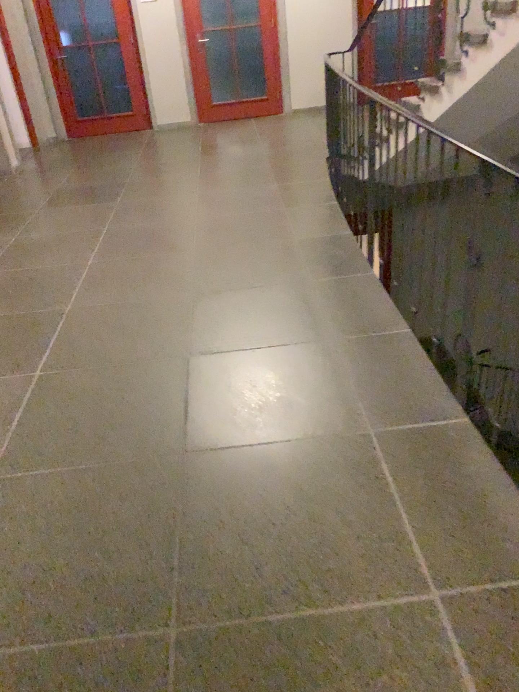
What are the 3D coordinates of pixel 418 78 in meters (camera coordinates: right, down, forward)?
(1.13, -1.83, 4.04)

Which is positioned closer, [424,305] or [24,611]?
[24,611]

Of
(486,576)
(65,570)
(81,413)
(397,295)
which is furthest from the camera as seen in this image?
(397,295)

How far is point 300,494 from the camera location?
1.85 m

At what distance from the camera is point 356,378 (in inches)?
93.4

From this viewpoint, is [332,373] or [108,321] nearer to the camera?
[332,373]

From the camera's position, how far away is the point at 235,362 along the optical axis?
2.57 metres

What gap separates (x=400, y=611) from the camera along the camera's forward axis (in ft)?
4.80

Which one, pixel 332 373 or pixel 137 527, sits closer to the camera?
pixel 137 527

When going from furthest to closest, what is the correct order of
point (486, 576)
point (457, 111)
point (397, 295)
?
point (457, 111) → point (397, 295) → point (486, 576)

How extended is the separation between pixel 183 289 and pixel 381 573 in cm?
210

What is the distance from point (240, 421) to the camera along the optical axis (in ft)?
7.23

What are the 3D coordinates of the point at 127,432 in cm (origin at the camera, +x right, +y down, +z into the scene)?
(-50, 36, 221)

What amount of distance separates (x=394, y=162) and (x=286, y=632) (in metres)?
2.09

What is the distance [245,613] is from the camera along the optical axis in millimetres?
1503

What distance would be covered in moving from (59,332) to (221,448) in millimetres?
1344

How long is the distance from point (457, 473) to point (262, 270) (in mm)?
1889

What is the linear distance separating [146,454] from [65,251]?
243 centimetres

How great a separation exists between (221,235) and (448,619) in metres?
3.06

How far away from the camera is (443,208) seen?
2188mm

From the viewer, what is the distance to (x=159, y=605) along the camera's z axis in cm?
155

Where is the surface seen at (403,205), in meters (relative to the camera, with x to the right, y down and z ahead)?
(0.68, -0.63, 2.70)

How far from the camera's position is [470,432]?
79.6 inches
